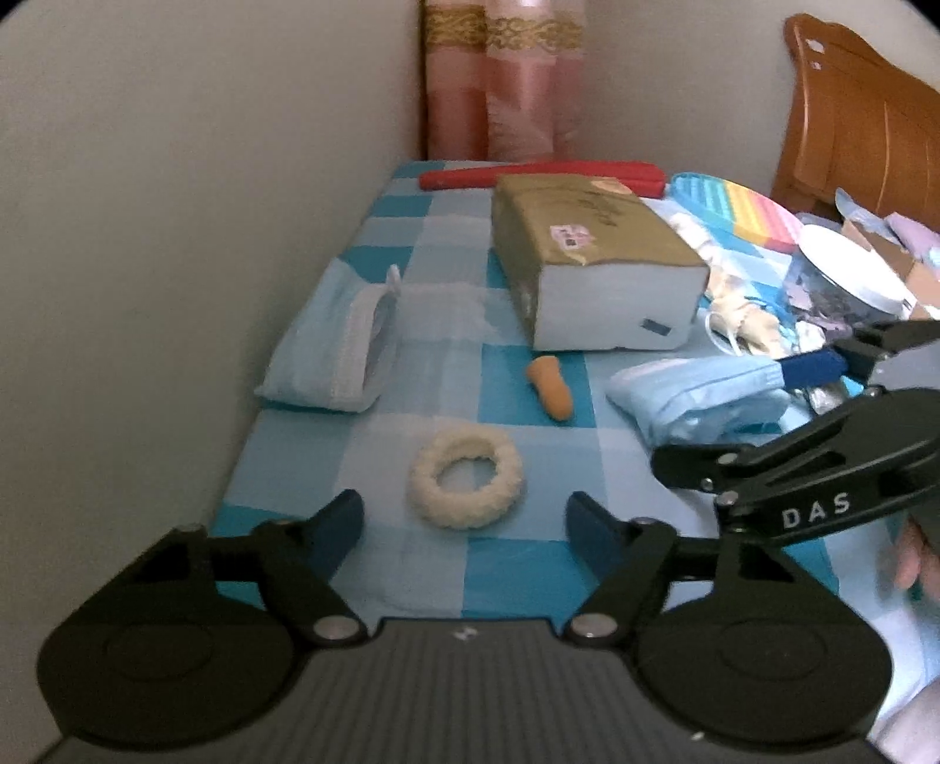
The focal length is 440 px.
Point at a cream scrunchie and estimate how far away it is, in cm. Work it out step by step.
Location: (484, 505)
Opposite edges: (410, 489), (522, 466)
Size in the image = sqrt((522 - 410)^2 + (489 - 466)^2) = 114 px
Physical size ≈ 4.3 cm
Depth = focal length * physical size / size in the image = 440 * 4.3 / 114 = 16.6 cm
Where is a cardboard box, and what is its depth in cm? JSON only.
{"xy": [598, 274], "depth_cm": 19.0}
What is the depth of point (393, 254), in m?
0.303
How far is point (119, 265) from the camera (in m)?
0.097
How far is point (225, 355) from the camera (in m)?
0.169
